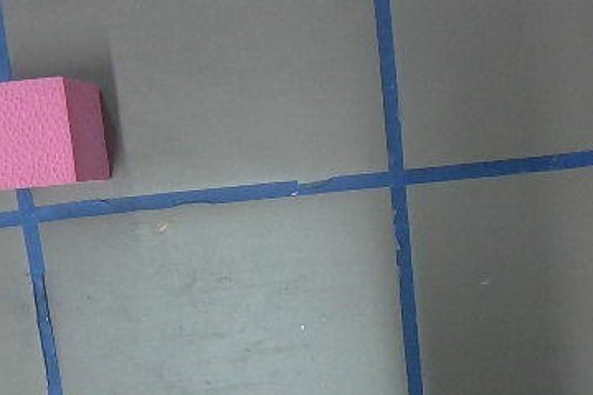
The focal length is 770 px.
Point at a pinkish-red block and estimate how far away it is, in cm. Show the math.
Position in the image: (32, 131)
Opposite edges: (29, 79), (39, 186)
Size in the image = √((39 - 29)² + (186 - 79)²) = 107 px
True size ≈ 5.9 cm
Depth = focal length · true size / size in the image = 770 · 5.9 / 107 = 42.5 cm
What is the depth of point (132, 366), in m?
0.516
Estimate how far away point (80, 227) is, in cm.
50.1
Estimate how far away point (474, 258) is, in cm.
50.3
